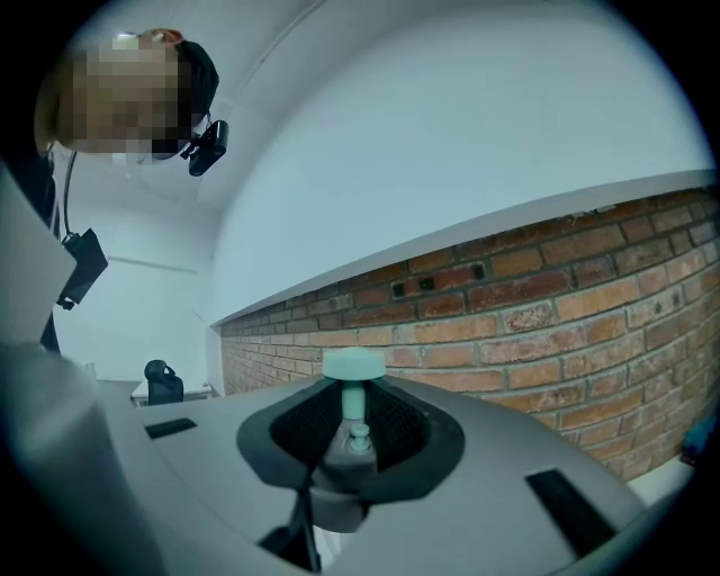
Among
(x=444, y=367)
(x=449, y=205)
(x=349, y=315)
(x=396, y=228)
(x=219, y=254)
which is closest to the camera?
(x=449, y=205)

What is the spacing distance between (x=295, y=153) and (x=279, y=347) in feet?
3.123

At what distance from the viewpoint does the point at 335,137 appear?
46.4cm

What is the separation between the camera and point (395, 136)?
1.034ft

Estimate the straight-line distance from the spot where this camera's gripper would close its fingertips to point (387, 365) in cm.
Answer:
36.6

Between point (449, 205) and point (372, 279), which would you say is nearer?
point (449, 205)

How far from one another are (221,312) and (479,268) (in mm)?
1641

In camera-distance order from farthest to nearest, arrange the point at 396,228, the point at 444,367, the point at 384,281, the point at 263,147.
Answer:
1. the point at 263,147
2. the point at 384,281
3. the point at 444,367
4. the point at 396,228

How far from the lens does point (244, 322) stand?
116.5 cm

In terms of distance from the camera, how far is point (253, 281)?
2.365ft

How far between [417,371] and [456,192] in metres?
0.387

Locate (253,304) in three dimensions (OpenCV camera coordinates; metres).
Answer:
(-0.459, 0.053, 0.705)

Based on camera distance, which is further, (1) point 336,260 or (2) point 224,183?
(2) point 224,183

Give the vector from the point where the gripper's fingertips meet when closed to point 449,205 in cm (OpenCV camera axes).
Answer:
(16.2, -19.6, 13.2)

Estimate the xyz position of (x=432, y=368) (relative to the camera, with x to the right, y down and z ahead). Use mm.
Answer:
(182, 178, 358)

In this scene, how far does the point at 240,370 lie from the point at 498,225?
5.733 feet

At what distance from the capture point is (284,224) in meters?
0.586

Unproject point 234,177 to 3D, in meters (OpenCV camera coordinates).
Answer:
(-1.520, -1.463, 1.635)

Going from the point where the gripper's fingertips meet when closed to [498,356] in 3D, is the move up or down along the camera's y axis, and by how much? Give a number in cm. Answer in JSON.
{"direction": "down", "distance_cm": 7.7}

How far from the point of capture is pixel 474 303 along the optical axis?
1.053 ft

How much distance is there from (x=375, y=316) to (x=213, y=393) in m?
2.415

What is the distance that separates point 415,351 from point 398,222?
0.299 metres

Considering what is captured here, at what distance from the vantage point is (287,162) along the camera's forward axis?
0.686 m

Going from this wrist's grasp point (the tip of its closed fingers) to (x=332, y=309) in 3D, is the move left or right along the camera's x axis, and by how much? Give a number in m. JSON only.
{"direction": "left", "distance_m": 0.071}

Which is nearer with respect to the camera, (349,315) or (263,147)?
(349,315)

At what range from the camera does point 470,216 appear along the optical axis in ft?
0.714

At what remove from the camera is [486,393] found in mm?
275
